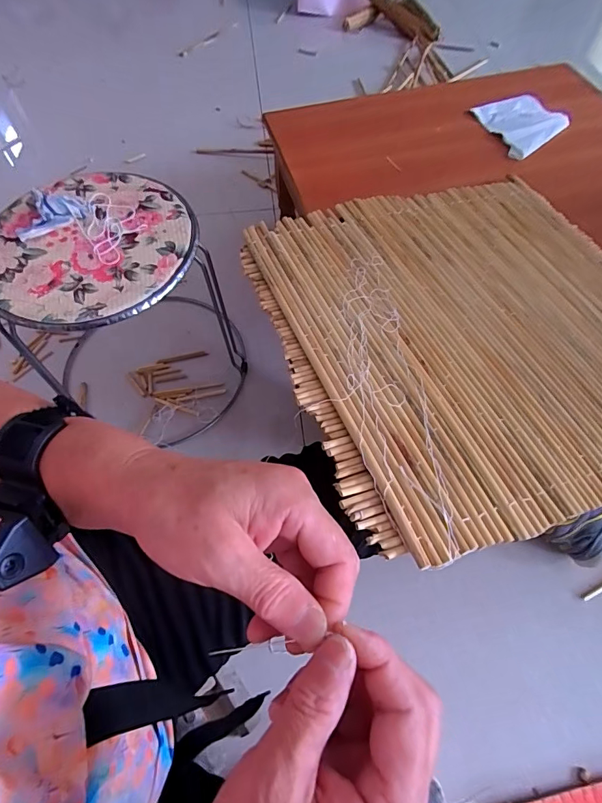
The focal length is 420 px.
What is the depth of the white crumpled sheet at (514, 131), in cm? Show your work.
Opposite edges: (479, 105), (525, 159)
Physical size ≈ 13.4 cm
Apparent size = sqrt((525 - 479)^2 + (159 - 105)^2) = 71 px
Depth = focal length * physical size / apparent size = 420 * 13.4 / 71 = 79.3 cm
